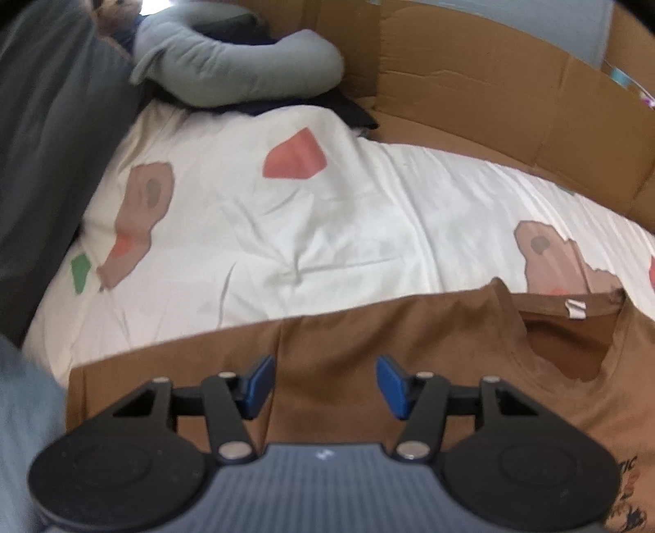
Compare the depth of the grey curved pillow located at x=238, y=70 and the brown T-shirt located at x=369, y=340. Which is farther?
The more distant is the grey curved pillow.
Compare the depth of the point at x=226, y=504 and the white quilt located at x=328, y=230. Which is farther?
The more distant is the white quilt located at x=328, y=230.
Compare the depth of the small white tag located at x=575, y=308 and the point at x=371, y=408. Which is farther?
The more distant is the small white tag located at x=575, y=308.
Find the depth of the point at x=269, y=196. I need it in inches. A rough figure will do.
Its depth is about 11 inches.
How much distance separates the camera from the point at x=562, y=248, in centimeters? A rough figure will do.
About 29 centimeters.
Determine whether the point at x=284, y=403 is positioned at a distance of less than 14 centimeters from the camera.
no
